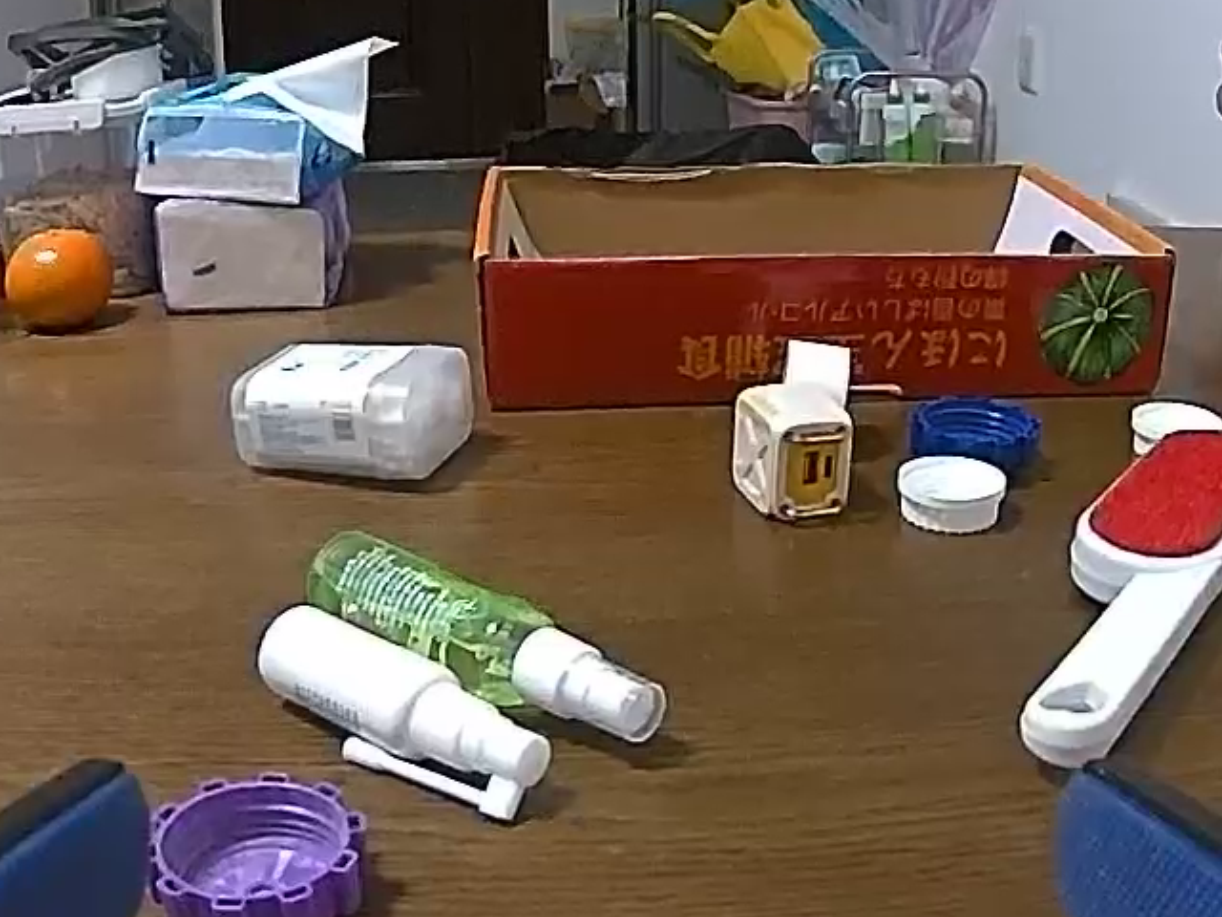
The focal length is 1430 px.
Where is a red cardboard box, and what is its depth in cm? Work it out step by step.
Location: (970, 279)
Opposite edges: (480, 289), (1171, 280)
Apparent size = √((1171 - 480)² + (289 - 280)²) = 691 px
True size ≈ 32.4 cm
Distance from the camera = focal length · true size / apparent size = 1430 · 32.4 / 691 = 67.1 cm
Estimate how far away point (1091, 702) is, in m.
0.382
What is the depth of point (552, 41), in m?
5.035
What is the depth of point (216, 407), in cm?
66.6
